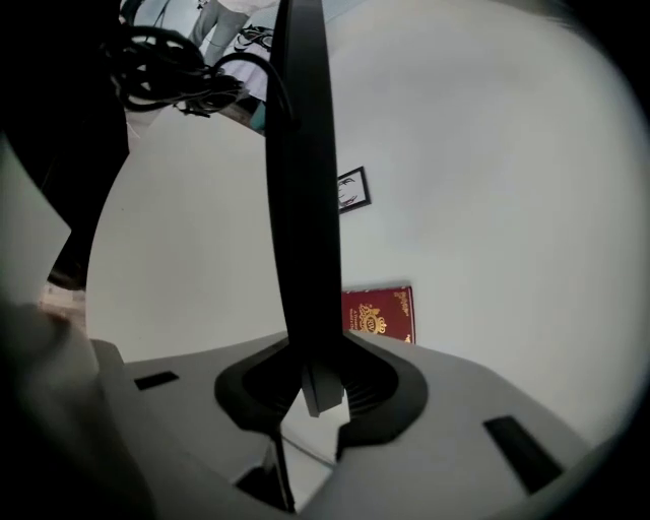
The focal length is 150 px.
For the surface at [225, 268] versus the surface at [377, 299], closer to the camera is the surface at [225, 268].
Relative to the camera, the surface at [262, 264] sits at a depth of 34.7 centimetres.
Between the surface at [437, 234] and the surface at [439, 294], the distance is 14.5 centimetres.
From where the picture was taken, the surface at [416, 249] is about 35.6 centimetres away.
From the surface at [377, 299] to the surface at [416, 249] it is 16.2 centimetres.
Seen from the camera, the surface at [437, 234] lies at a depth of 32.6 centimetres.
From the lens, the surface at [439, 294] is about 30.8 centimetres away.
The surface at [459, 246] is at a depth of 28.9 centimetres.
